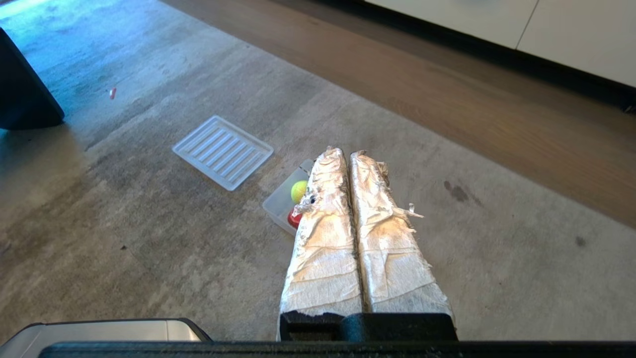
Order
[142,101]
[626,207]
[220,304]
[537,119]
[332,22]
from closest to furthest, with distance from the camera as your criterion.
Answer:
1. [220,304]
2. [626,207]
3. [537,119]
4. [142,101]
5. [332,22]

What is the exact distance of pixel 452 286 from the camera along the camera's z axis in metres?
0.692

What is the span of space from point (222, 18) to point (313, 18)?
42.7 centimetres

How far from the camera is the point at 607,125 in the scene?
0.946 metres

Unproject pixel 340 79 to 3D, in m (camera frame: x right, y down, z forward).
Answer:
(0.082, -0.362, 1.138)

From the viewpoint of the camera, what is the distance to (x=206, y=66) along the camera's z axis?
1234 mm

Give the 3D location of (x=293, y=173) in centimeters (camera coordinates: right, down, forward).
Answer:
(-6.7, -2.0, 88.8)

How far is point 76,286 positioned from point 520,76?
4.762ft

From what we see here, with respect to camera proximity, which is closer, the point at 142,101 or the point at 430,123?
the point at 430,123

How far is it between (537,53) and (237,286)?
109.8cm

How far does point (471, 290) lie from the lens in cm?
68.5

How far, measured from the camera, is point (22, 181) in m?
0.953

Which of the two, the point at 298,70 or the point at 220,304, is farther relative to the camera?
the point at 298,70

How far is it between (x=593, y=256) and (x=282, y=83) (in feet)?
3.318

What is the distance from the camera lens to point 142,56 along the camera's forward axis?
1.314 metres

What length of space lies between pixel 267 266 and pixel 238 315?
4.79 inches

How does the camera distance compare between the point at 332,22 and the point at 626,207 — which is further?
the point at 332,22

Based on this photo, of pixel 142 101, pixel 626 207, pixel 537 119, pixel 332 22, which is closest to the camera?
pixel 626 207

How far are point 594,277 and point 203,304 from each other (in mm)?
867

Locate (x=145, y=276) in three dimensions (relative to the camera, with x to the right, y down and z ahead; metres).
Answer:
(-0.407, 0.226, 0.753)

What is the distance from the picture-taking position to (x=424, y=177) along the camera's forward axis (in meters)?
0.864

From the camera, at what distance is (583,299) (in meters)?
0.668

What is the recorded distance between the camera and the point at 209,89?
1148mm
